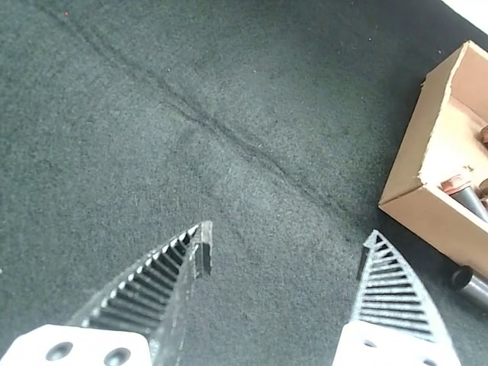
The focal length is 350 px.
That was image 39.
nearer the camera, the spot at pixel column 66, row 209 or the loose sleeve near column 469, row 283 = The spot at pixel column 66, row 209
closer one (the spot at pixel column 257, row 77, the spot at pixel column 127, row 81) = The spot at pixel column 127, row 81
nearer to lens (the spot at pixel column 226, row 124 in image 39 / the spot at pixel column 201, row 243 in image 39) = The spot at pixel column 201, row 243 in image 39
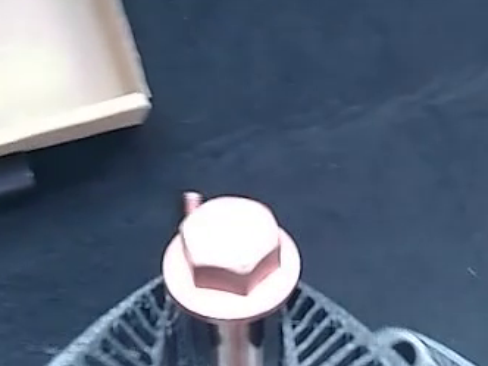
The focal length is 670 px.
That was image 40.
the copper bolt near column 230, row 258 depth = 10.7 cm
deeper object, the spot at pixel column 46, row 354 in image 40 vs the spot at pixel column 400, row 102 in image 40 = The spot at pixel column 400, row 102 in image 40
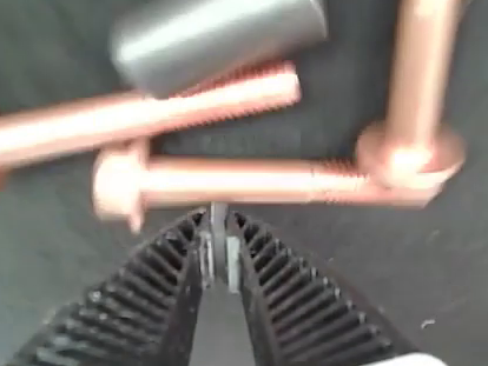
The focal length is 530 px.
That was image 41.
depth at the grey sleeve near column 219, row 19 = 9.9 cm
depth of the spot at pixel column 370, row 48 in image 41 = 11.2 cm
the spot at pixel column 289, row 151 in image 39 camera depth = 21.5 cm
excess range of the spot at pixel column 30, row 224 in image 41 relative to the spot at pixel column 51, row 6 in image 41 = 4.3 cm
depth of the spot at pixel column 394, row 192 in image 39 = 20.6 cm
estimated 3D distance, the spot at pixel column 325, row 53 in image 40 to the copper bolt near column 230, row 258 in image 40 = 26.3 cm
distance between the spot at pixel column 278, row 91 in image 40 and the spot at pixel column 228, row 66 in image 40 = 2.9 cm
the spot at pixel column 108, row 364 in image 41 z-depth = 8.6 cm
